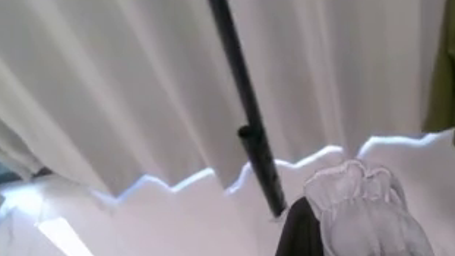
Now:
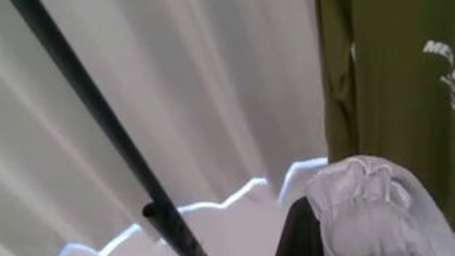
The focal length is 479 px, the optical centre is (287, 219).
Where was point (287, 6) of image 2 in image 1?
out of view
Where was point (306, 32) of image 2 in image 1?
[413, 5]
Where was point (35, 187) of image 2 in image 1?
[128, 116]
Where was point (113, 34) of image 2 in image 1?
out of view
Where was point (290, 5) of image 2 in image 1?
out of view
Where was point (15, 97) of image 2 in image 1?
[129, 24]
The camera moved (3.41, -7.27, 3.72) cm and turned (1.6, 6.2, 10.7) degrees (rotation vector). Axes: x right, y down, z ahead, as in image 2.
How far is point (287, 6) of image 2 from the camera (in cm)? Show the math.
In image 1: out of view, so can't triangulate
Depth by eye ≈ 110.2 cm
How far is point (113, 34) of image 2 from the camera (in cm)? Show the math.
In image 1: out of view, so can't triangulate
Depth by eye ≈ 104.5 cm
